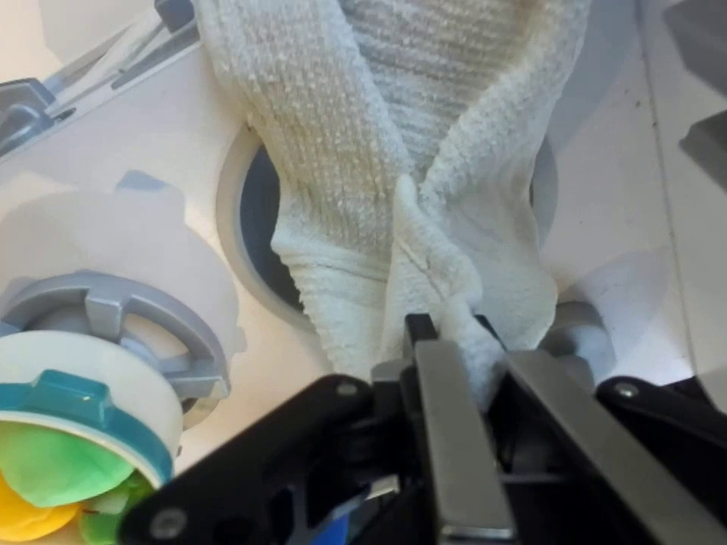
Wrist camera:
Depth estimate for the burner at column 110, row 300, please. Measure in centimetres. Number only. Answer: 27.1
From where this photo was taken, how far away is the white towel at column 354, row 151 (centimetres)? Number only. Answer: 20.7
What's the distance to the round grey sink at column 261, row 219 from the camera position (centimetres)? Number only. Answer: 26.7
